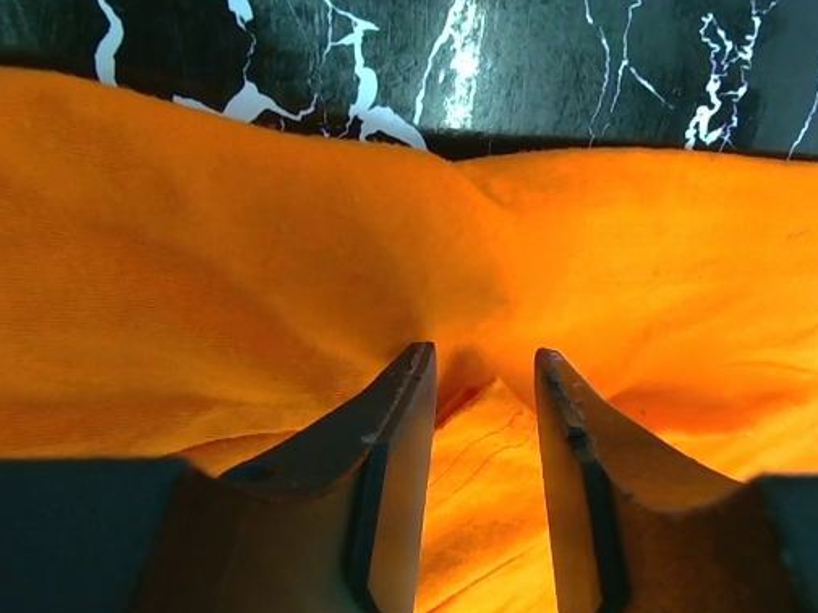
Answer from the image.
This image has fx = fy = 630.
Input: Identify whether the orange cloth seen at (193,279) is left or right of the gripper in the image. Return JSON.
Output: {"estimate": "left"}
